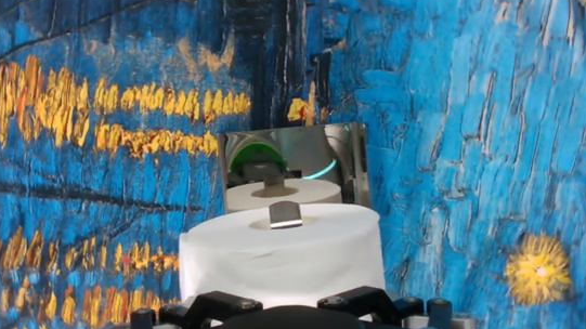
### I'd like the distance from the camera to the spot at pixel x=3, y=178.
That's 348 millimeters.

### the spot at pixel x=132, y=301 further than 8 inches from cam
yes

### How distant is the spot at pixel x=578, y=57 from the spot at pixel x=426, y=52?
Straight line: 104 millimeters.

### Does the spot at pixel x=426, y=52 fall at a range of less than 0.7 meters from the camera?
yes

